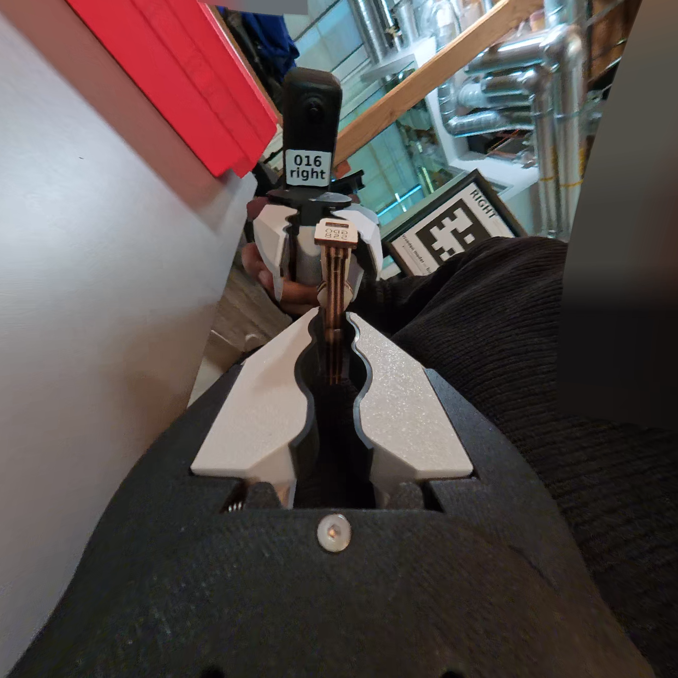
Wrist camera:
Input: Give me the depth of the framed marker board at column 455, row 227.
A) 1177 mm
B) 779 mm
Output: B
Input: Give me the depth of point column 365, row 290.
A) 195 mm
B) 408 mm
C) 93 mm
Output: B
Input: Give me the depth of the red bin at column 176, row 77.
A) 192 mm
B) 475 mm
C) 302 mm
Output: C
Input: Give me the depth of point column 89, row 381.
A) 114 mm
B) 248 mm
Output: A
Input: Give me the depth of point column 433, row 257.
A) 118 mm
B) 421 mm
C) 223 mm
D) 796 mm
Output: D
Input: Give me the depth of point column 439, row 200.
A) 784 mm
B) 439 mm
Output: A
